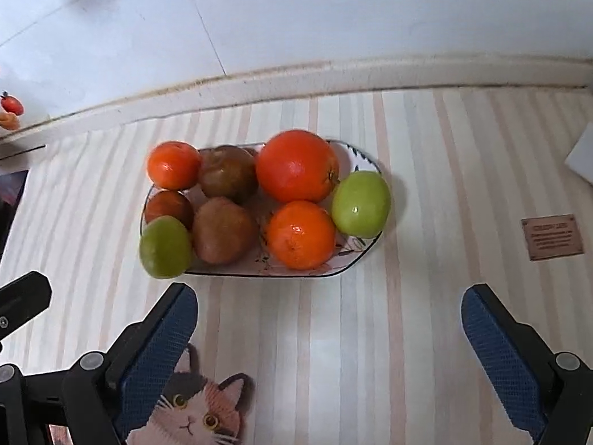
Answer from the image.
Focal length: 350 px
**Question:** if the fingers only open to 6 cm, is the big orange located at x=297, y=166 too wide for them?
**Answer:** yes

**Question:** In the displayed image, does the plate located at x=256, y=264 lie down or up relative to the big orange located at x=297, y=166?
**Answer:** down

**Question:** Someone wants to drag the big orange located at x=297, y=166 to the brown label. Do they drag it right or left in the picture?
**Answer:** right

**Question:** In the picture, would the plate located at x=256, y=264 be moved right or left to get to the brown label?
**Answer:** right

